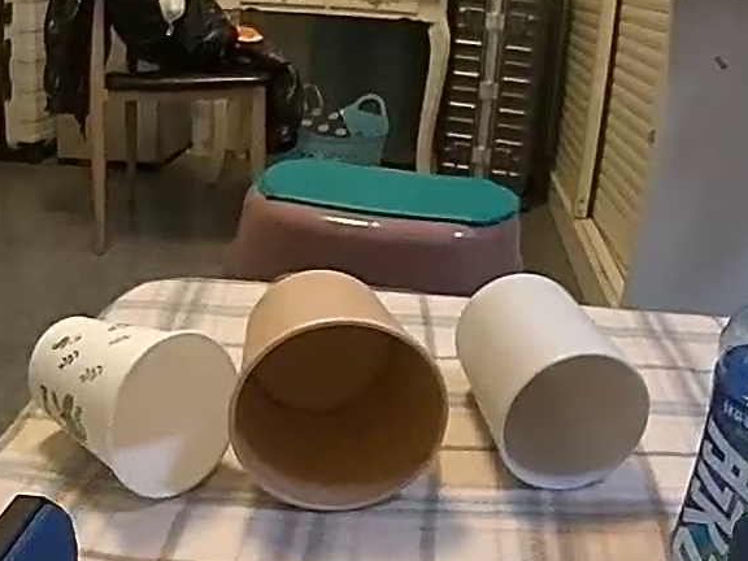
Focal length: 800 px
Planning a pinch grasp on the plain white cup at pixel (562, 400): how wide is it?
6.5 cm
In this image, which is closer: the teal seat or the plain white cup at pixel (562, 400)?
The plain white cup
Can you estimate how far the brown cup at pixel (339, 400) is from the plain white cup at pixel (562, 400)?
11.4 cm
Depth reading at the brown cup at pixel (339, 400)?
39.5 cm
